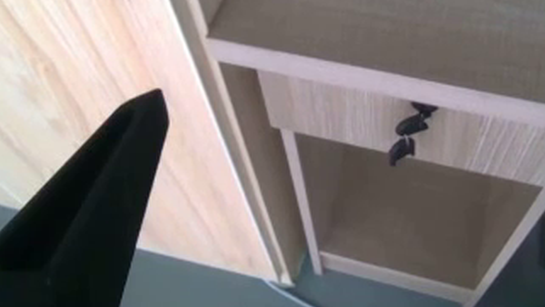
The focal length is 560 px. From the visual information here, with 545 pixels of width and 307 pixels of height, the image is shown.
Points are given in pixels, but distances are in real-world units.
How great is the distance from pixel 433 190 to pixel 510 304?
0.259 m

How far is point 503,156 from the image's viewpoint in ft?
1.593

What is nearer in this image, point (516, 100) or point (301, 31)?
point (516, 100)

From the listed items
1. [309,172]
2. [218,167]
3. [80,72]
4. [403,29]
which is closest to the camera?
[403,29]

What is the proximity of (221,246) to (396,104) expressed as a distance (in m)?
0.522

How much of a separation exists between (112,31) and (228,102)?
0.126 m

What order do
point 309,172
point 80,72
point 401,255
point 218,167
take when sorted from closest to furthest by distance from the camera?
point 80,72 → point 218,167 → point 309,172 → point 401,255

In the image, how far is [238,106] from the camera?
21.38 inches

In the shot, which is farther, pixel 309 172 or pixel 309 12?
pixel 309 172

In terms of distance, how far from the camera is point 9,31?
1.642 ft

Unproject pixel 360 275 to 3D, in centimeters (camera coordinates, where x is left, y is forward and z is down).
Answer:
(-17.2, 107.3, 23.7)

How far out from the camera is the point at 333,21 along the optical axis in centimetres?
43.9

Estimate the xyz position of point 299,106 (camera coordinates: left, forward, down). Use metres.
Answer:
(-0.026, 0.516, -0.044)

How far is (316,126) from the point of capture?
0.541m

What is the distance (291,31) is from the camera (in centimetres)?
43.8

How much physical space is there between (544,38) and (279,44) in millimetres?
206

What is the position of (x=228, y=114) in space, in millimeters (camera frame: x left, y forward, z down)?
(42, 548, -38)

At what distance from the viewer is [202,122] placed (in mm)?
546

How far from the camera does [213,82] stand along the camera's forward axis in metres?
0.495

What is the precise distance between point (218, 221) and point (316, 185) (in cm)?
14.8

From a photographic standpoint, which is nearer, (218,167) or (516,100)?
(516,100)

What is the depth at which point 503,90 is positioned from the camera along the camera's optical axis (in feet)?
1.278

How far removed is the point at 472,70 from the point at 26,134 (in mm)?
553
